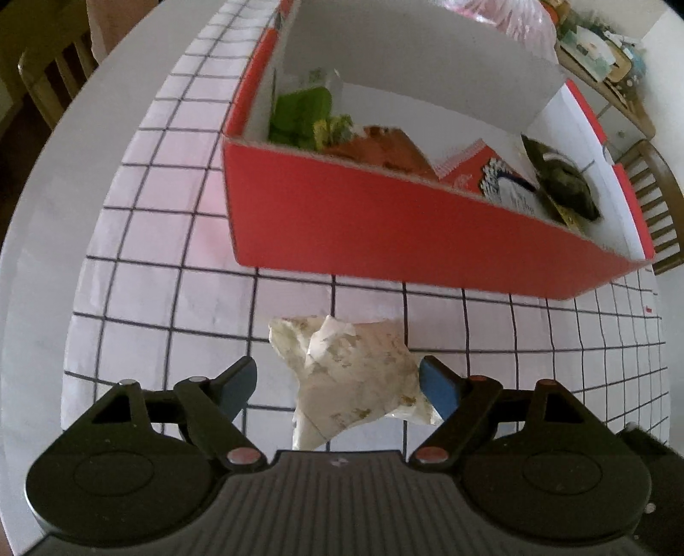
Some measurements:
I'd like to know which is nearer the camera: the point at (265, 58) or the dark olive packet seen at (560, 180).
point at (265, 58)
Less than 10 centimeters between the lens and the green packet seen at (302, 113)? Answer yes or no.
no
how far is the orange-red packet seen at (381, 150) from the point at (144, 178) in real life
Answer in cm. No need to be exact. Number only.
17
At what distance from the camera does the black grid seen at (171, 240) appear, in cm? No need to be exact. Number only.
18
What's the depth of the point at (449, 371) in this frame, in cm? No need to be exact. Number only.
12
